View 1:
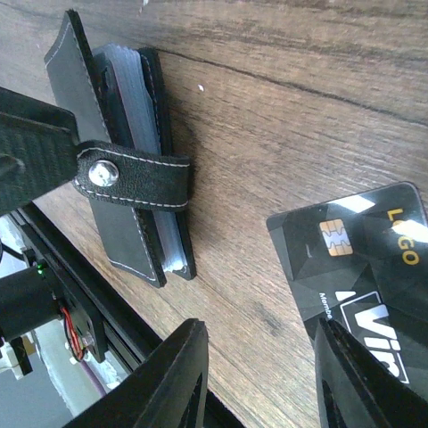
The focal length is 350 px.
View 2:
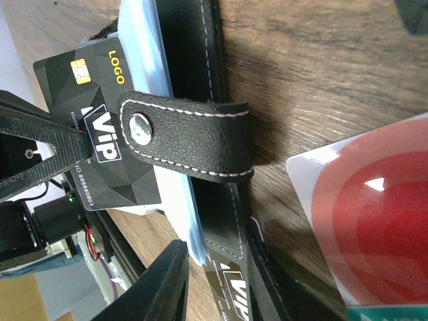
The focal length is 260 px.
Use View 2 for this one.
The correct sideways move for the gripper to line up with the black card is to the left.
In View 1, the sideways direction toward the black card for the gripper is right.
